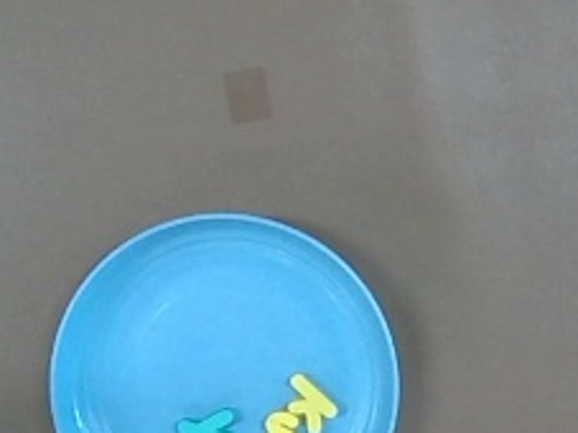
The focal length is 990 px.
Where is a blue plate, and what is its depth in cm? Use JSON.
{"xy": [189, 337], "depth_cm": 57.5}
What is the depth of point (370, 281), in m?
0.577
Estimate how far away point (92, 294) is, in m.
0.556
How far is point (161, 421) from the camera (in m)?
0.577
